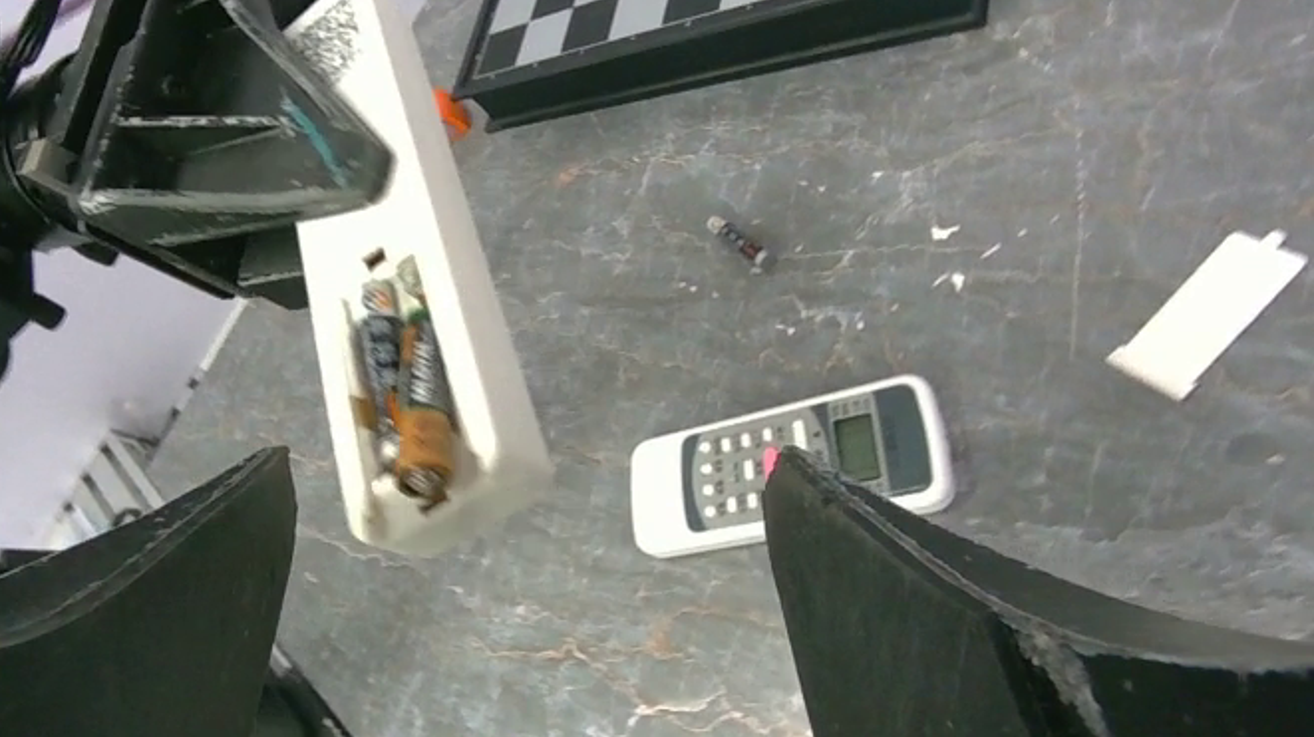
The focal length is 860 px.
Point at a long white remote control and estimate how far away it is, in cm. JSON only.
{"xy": [873, 428], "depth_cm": 33.5}
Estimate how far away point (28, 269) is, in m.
0.305
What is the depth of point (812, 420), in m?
0.351
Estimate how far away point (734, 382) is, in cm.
39.9
